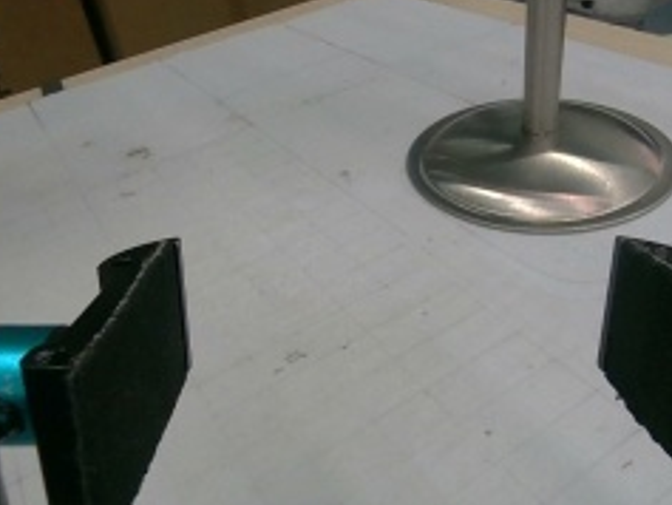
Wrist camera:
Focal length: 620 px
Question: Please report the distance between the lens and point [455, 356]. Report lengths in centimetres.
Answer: 25

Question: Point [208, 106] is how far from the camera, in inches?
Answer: 19

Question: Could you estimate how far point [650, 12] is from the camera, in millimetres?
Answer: 2354

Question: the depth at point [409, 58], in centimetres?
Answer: 50

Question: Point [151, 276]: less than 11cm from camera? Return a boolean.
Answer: True

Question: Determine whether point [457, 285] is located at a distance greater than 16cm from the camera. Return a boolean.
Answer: True

